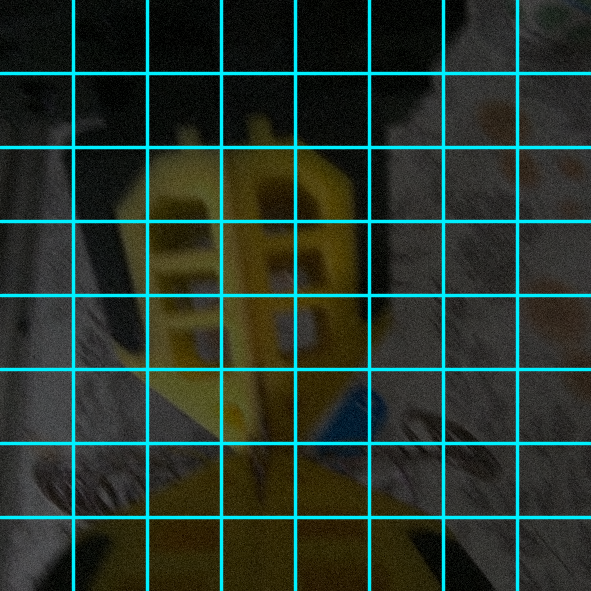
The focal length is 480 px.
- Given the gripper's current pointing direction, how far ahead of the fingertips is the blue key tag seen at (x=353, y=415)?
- Around 0.130 metres forward.
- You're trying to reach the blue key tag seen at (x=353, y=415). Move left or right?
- Right, that's it.
